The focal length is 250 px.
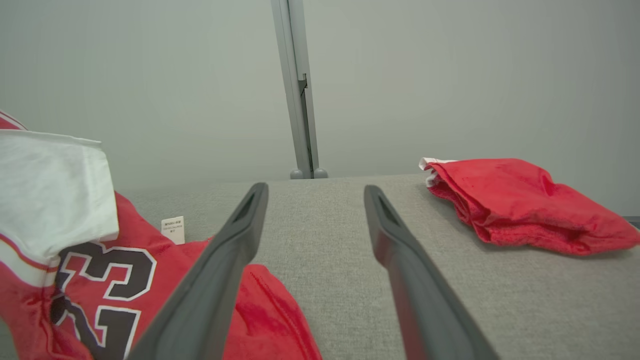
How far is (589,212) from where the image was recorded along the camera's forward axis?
8.57 inches

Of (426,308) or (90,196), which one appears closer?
(426,308)

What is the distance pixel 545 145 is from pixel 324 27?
0.612 meters

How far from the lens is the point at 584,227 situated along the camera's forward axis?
0.680 feet

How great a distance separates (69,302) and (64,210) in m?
0.068

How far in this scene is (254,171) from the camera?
2.367 ft

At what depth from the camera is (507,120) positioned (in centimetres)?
57.9

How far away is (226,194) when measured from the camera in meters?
0.386

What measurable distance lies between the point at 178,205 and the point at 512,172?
0.457 meters

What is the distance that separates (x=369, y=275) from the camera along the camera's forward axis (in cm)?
21.7

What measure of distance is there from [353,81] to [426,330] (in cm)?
59.0

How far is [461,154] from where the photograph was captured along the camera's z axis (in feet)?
2.077

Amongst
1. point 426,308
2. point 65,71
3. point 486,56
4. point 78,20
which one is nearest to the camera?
point 426,308

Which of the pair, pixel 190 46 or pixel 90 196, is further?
pixel 190 46

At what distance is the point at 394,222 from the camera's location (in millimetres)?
88

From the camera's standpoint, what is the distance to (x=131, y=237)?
20.8 cm

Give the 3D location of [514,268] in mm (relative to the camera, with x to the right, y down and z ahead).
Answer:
(174, 82, 211)

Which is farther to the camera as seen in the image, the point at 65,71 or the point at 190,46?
the point at 65,71

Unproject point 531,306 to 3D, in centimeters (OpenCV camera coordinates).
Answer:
(16.3, 10.0, 18.0)

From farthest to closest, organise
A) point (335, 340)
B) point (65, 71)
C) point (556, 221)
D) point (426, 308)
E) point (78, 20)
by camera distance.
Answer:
point (65, 71) → point (78, 20) → point (556, 221) → point (335, 340) → point (426, 308)

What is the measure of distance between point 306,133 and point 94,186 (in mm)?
518

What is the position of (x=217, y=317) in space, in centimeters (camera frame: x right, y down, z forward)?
(-2.5, 3.4, 5.8)

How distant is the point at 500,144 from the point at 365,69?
392 mm
